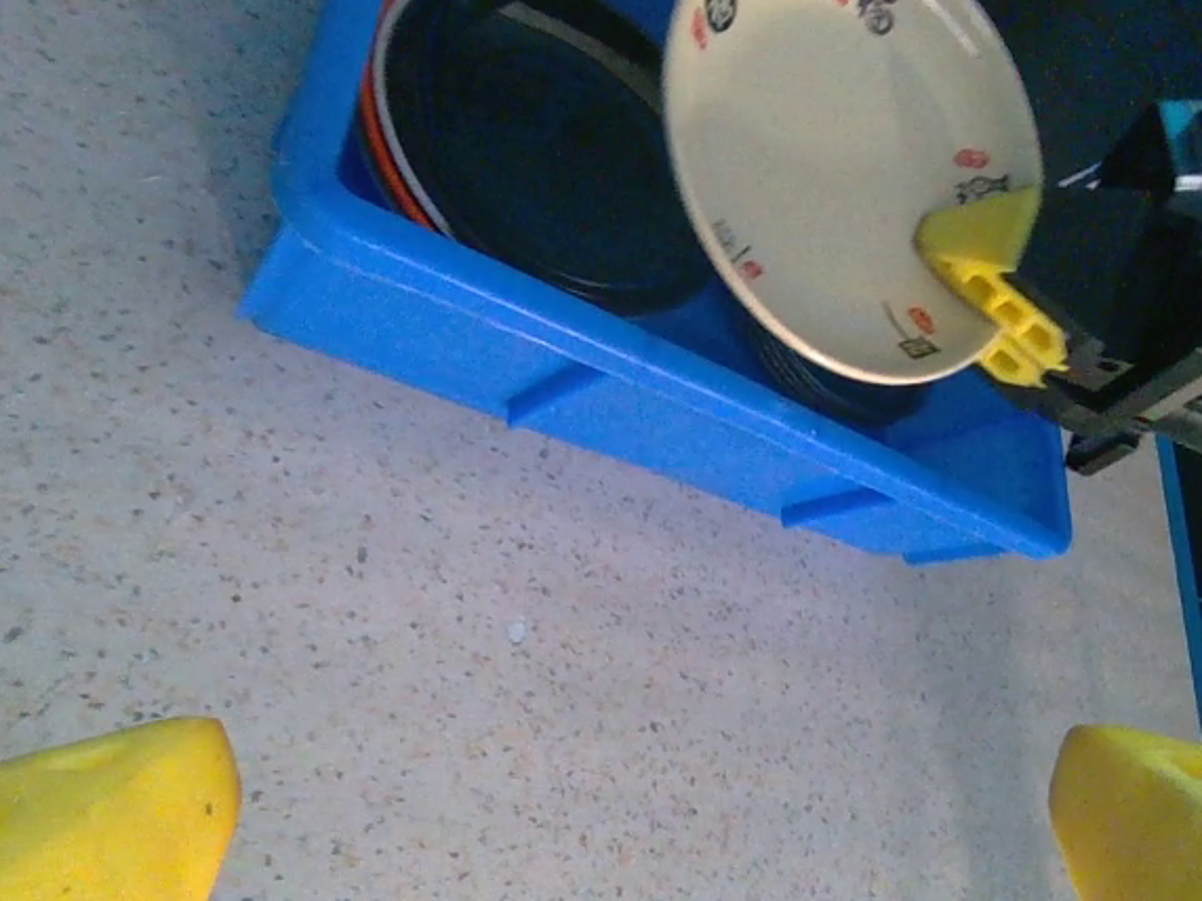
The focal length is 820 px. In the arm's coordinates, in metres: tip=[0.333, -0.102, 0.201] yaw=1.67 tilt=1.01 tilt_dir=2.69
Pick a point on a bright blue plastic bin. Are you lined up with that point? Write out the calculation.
Bright blue plastic bin: pixel (668, 394)
Where the gripper would land if lowered vertically: (220, 754)
Error right in the picture ≈ 0.089 m
Error up in the picture ≈ 0.106 m
Picture right, in the arm's axes = (cos(yaw), sin(yaw)) = (cos(1.67), sin(1.67)) = (-0.099, 0.995)
Picture up, in the arm's axes = (-sin(yaw), cos(yaw)) = (-0.995, -0.099)
Move = error right × picture right + error up × picture up = 0.089 × (-0.099, 0.995) + 0.106 × (-0.995, -0.099) = (-0.114, 0.078) m
Target = tip + move = (0.333, -0.102) + (-0.114, 0.078) = (0.219, -0.024) m
Distance to move = √((-0.114)² + 0.078²) = 0.138 m
Lined up (within 0.02 m)? 0.138 ≥ 0.02, so no
